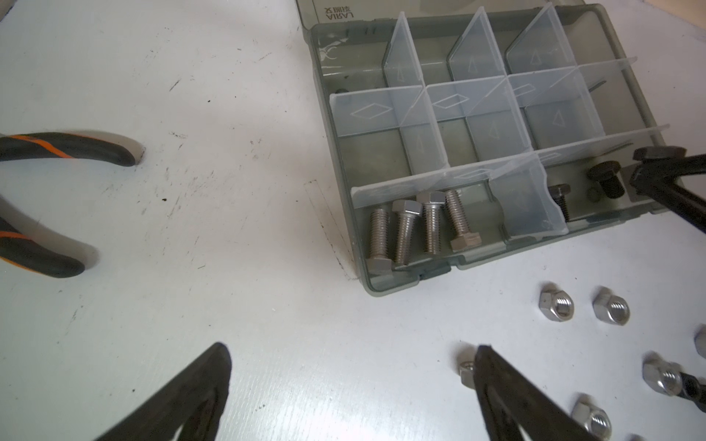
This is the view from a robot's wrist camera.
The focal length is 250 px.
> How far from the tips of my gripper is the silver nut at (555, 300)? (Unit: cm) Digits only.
21.7
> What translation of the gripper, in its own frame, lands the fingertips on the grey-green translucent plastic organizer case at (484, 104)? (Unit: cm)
right by 11.8, then up by 7.4, then forward by 17.8
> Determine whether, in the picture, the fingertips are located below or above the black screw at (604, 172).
below
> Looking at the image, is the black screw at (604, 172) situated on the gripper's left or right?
right
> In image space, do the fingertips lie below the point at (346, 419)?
no
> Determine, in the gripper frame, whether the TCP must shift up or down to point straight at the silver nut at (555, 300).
down
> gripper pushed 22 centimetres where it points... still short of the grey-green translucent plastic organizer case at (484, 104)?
no
